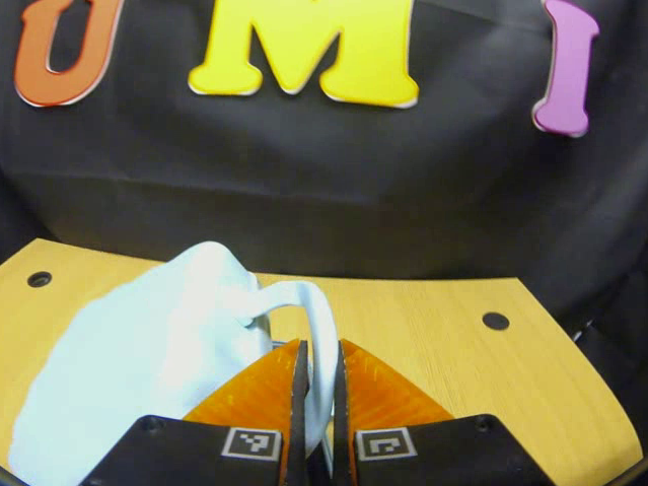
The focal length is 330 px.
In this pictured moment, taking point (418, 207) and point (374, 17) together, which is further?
point (418, 207)

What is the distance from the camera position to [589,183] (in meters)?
0.47

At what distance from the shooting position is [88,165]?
1.435 feet

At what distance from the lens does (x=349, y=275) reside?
0.57 metres

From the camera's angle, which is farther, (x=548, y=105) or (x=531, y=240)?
(x=531, y=240)

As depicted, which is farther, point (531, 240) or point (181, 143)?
point (531, 240)

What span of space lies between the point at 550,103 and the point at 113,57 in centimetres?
73.1

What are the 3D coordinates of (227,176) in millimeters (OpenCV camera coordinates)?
(-145, -111, 457)

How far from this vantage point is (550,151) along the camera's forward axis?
44.6 cm

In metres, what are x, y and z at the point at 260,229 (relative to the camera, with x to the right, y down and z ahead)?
(-0.102, -0.023, 0.509)

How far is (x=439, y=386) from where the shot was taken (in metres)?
0.37

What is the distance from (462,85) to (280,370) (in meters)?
0.48

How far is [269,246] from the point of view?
1.732ft

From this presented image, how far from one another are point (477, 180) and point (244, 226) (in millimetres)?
386

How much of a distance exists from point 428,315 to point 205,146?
18.18 inches

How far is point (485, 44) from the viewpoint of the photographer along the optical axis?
356 mm

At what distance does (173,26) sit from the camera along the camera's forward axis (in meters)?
0.34

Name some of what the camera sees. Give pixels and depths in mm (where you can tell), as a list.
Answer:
- wooden table (450,355): 425 mm
- pale blue suitcase (136,355)
